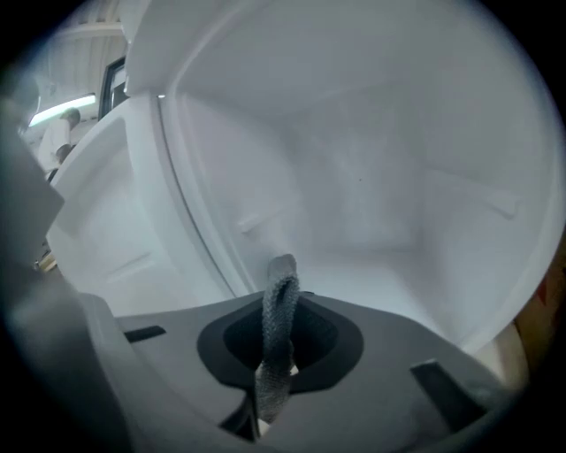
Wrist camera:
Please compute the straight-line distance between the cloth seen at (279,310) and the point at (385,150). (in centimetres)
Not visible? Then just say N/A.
21.0 centimeters
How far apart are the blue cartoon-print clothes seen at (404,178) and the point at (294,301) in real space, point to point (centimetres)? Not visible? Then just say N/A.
N/A
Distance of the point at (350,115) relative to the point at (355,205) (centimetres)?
12.4 centimeters
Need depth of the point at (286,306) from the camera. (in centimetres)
8.5 centimeters
